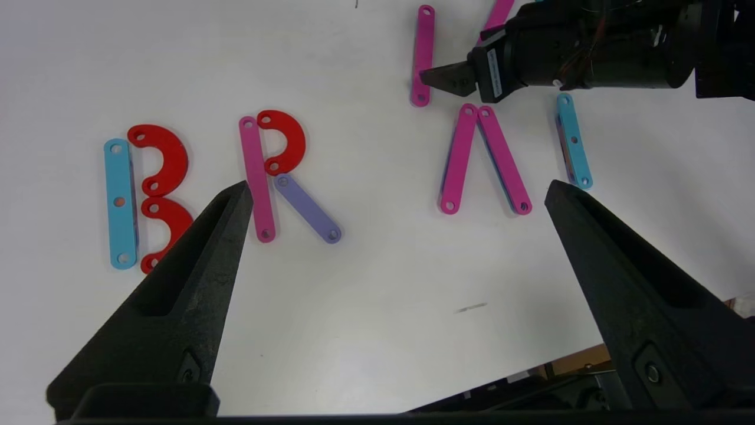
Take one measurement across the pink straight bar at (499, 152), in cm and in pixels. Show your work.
True span ≈ 13.2 cm
Opposite edges: (481, 106), (525, 214)
Apparent span = √((525 − 481)² + (214 − 106)²) = 117 px
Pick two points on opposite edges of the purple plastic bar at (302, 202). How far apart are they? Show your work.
True span ≈ 8.9 cm
Opposite edges: (277, 175), (338, 241)
Apparent span = √((338 − 277)² + (241 − 175)²) = 90 px
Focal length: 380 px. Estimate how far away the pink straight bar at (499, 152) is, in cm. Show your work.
Distance from the camera = focal length × true span ÷ apparent span = 380 × 13.2 ÷ 117 = 42.9 cm
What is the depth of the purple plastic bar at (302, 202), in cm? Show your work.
Distance from the camera = focal length × true span ÷ apparent span = 380 × 8.9 ÷ 90 = 37.6 cm
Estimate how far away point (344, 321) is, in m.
0.36
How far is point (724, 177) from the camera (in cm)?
48.8
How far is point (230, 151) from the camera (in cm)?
37.9
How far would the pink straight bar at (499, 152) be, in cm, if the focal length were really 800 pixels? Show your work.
Distance from the camera = focal length × true span ÷ apparent span = 800 × 13.2 ÷ 117 = 90.3 cm
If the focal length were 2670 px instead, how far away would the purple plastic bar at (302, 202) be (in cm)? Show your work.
Distance from the camera = focal length × true span ÷ apparent span = 2670 × 8.9 ÷ 90 = 264.0 cm
